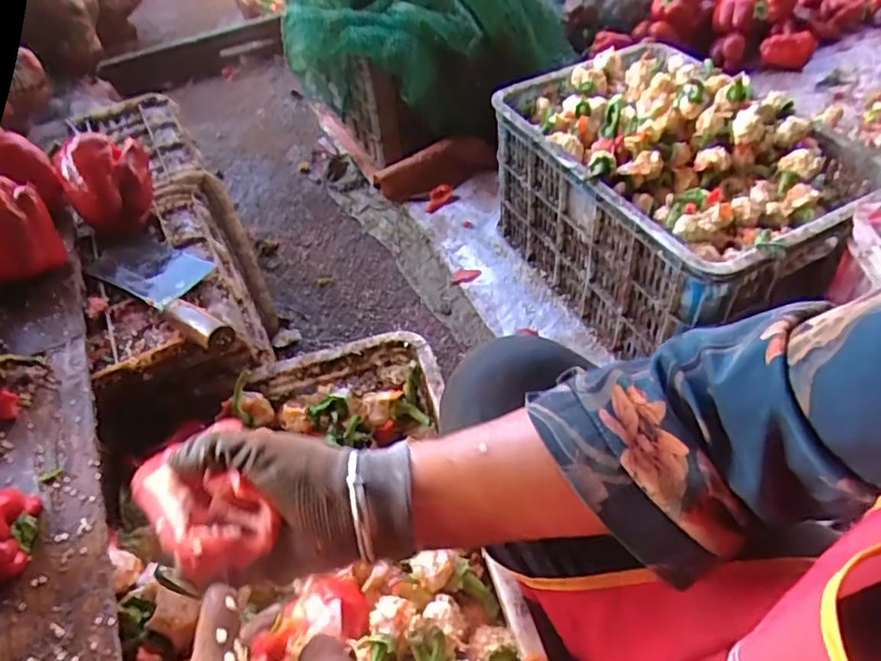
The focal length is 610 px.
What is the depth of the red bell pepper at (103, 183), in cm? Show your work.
Edge pixels: (101, 133), (102, 232)
Physical span ≈ 11.6 cm
Apparent span = √((102 - 101)² + (232 - 133)²) = 99 px
Distance from the camera = focal length × physical span / apparent span = 610 × 11.6 / 99 = 71.5 cm
